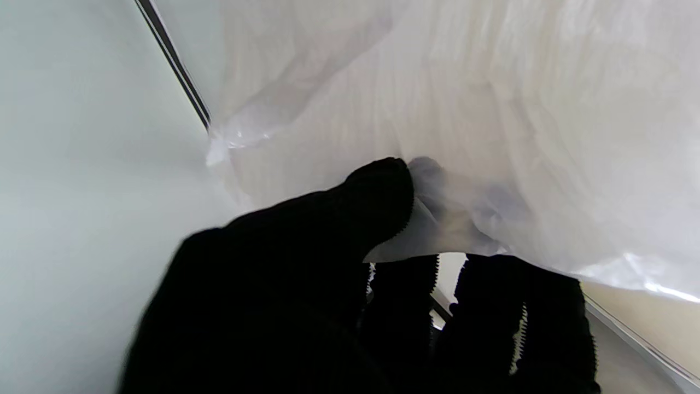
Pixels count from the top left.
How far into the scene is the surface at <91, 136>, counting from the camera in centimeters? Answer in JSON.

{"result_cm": 87.7}

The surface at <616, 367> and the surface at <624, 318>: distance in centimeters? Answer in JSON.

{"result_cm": 6.6}

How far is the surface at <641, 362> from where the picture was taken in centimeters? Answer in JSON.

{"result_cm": 24.4}

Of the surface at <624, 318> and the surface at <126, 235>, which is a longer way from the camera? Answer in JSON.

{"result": "surface at <126, 235>"}

